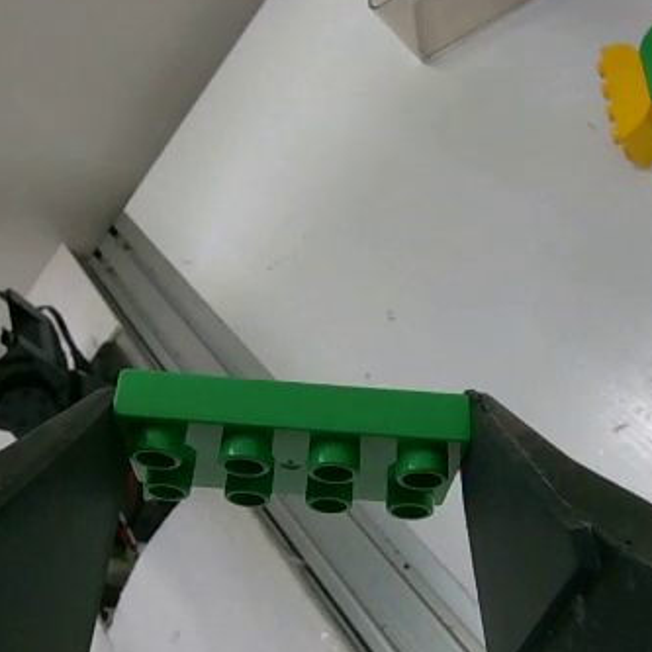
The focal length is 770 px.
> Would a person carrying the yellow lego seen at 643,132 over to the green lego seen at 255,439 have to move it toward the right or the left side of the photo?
left
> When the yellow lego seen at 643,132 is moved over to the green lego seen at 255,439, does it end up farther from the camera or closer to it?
closer
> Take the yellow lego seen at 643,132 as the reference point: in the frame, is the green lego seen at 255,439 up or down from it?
down
